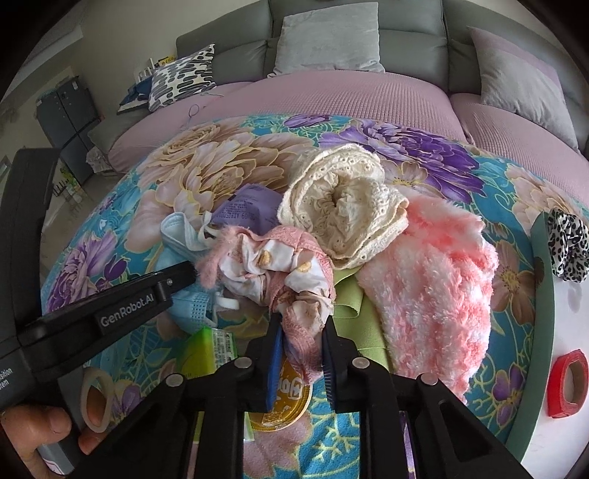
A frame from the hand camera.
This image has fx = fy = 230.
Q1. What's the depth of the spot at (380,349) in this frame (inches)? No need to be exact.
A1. It's roughly 4 in from the lens.

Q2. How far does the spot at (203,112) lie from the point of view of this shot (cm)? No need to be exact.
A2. 51 cm.

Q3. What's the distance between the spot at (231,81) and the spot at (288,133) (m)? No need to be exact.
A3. Roughly 0.95 m.

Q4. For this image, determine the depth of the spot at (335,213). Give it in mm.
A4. About 127 mm from the camera.

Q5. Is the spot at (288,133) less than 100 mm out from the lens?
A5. no

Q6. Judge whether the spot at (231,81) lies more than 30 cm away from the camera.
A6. yes

